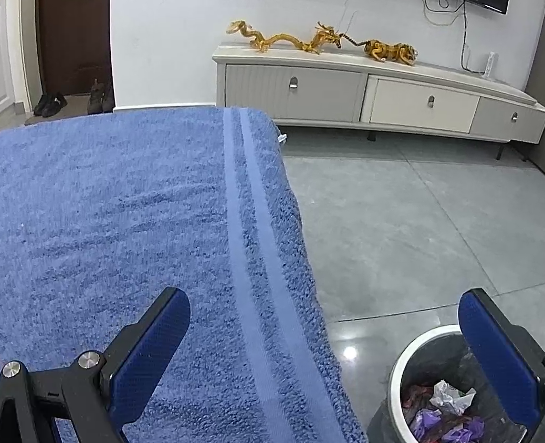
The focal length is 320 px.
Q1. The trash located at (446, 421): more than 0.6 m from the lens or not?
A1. no

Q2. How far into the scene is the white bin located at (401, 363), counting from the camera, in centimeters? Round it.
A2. approx. 39 cm

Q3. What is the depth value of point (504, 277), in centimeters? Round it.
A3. approx. 84 cm

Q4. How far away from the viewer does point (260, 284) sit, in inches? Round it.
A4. approx. 10 in

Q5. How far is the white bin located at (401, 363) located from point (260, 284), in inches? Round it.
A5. approx. 11 in

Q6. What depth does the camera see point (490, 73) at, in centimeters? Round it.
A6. approx. 139 cm

